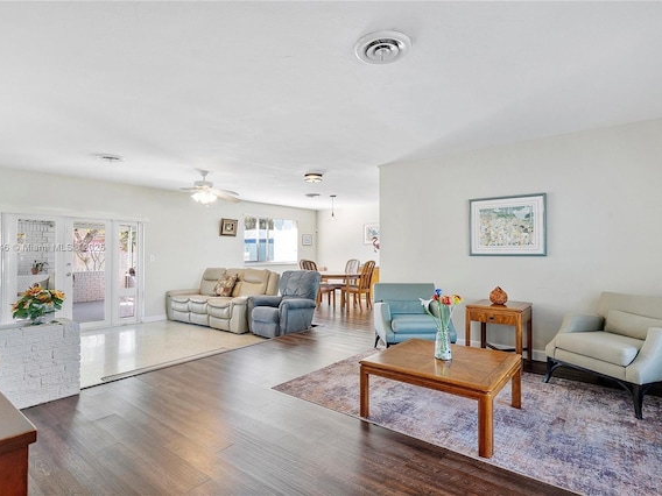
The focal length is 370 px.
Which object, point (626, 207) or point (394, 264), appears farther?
point (394, 264)

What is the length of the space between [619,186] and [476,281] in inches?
66.2

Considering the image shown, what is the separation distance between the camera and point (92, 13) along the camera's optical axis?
1.84m

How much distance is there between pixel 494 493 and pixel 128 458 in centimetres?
202

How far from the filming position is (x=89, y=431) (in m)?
2.46

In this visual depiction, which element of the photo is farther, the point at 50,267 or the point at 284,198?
the point at 284,198

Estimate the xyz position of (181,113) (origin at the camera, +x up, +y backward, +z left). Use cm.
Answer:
(116, -316, 129)

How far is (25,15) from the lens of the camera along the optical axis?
186 cm

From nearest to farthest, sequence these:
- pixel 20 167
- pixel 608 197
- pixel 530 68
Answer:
pixel 530 68 < pixel 608 197 < pixel 20 167

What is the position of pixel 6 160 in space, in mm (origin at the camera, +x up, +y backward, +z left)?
(1109, -4601, 4093)

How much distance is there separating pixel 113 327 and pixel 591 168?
22.6 ft

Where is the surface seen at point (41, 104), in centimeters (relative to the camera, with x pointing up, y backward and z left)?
(116, -294, 233)

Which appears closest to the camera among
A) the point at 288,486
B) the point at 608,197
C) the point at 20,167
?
the point at 288,486

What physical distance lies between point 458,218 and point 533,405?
234cm

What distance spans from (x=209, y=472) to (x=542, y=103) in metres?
3.58

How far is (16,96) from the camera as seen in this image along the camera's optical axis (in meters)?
2.78

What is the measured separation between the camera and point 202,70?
244 centimetres

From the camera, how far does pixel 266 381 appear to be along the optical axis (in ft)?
11.3

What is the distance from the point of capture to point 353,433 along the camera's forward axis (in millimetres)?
2442

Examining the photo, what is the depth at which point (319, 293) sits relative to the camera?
7823mm

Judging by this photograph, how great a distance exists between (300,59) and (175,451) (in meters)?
2.54

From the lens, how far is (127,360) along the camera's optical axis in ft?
13.6

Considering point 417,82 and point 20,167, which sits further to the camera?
point 20,167
